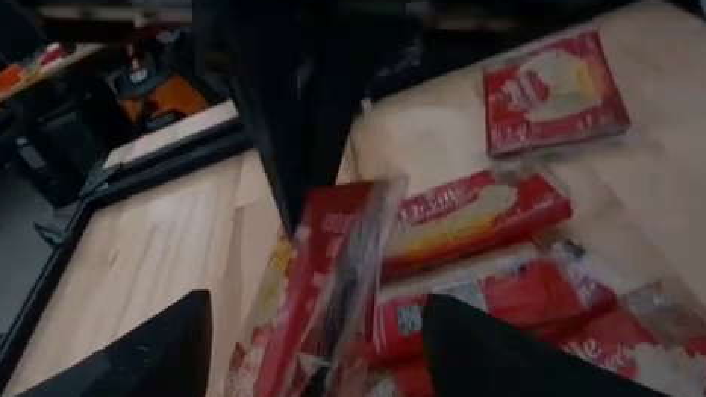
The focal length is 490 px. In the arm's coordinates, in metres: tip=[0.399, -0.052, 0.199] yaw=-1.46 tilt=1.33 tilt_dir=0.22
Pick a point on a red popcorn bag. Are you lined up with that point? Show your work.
Red popcorn bag: pixel (555, 105)
Spot straight below the gripper: (342, 347)
Error right in the picture: about 0.176 m
Error up in the picture: about 0.324 m
Picture right, in the arm's axes = (cos(yaw), sin(yaw)) = (cos(-1.46), sin(-1.46)) = (0.111, -0.994)
Picture up, in the arm's axes = (-sin(yaw), cos(yaw)) = (0.994, 0.111)
Move = error right * picture right + error up * picture up = 0.176 * (0.111, -0.994) + 0.324 * (0.994, 0.111) = (0.342, -0.139) m
New position = tip + move = (0.399, -0.052) + (0.342, -0.139) = (0.741, -0.191) m
Length of the move = sqrt(0.342^2 + (-0.139)^2) = 0.369 m
Lined up (within 0.02 m)? 0.369 >= 0.02, so no
